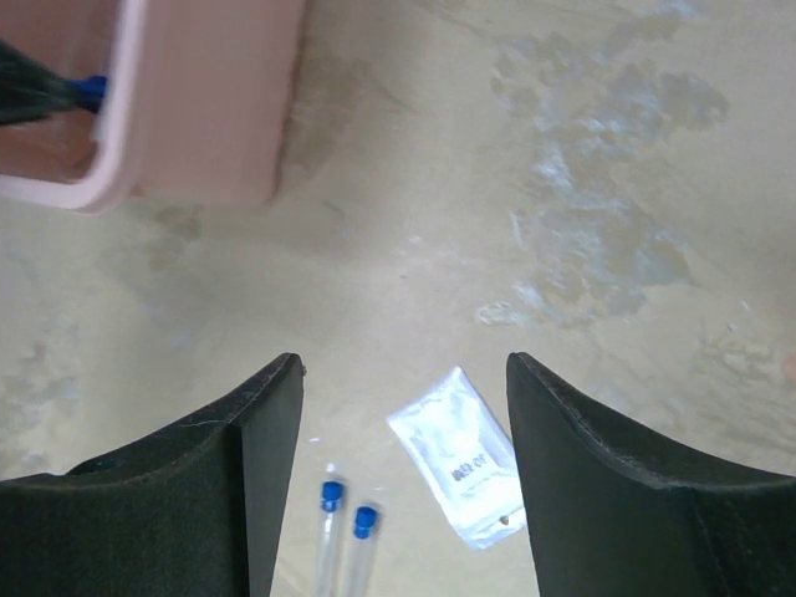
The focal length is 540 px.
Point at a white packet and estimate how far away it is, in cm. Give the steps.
Location: (455, 442)
Opposite edges: (426, 395), (510, 532)
Apparent size = sqrt((510 - 426)^2 + (532 - 395)^2) = 161 px
Actual size: about 9.4 cm
Distance = focal length * actual size / apparent size = 540 * 9.4 / 161 = 31.5 cm
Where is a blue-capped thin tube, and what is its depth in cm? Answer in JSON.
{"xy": [331, 525], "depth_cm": 36.0}
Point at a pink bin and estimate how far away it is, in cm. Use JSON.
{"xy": [195, 56], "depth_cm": 26.8}
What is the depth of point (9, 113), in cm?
26.1
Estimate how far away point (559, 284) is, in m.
0.303
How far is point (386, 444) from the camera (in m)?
0.344
